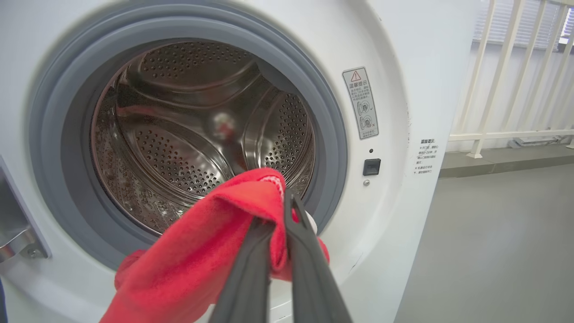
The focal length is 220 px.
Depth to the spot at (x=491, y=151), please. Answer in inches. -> 61.0
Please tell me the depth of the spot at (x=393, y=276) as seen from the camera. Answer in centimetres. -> 34.2
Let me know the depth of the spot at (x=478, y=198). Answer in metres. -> 1.111
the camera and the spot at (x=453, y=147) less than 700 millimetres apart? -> No.
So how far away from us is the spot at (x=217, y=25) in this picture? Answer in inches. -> 7.2
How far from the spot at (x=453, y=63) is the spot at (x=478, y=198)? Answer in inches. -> 48.2
